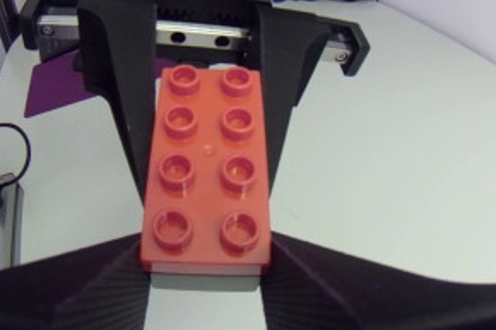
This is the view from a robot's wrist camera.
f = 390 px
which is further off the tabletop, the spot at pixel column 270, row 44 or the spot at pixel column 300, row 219 It's the spot at pixel column 270, row 44.
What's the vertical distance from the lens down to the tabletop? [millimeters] It's 329 mm up.
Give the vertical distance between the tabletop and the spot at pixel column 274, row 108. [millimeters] Its height is 255 mm.
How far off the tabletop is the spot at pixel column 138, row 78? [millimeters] It's 271 mm up.
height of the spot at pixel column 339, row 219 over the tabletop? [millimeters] Its height is 0 mm.
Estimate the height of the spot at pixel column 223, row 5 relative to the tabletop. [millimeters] Its height is 275 mm.
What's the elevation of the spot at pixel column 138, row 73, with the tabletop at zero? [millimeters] Its height is 271 mm.
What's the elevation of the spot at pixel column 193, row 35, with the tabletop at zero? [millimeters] It's 264 mm up.
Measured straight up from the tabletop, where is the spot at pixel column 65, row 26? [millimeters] It's 280 mm up.
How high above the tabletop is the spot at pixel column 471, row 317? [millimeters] Its height is 286 mm.
